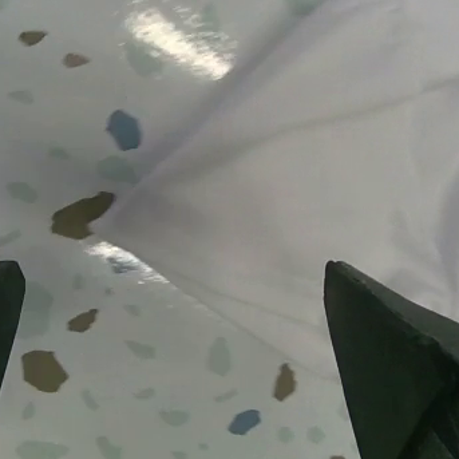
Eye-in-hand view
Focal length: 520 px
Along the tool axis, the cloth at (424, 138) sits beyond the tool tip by 9.0 cm.
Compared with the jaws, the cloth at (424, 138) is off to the right.
